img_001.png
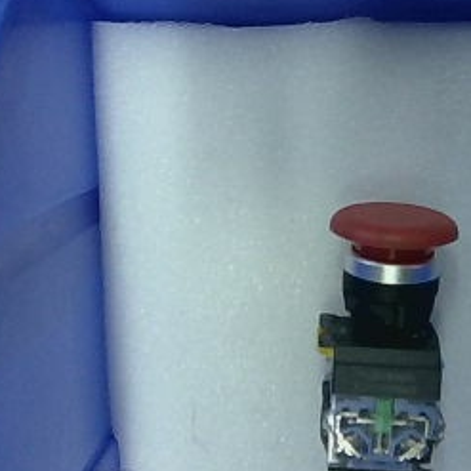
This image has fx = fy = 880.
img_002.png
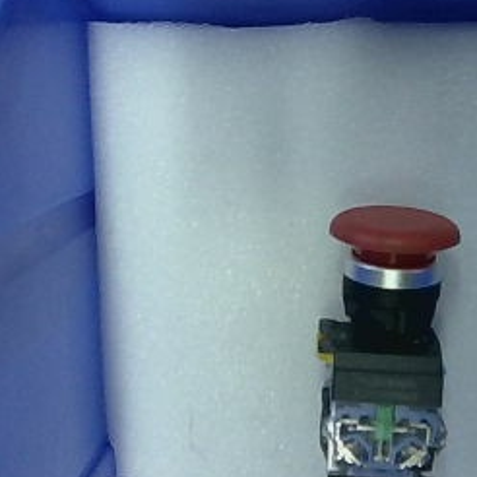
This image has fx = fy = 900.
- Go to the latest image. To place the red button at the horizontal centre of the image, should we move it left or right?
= left
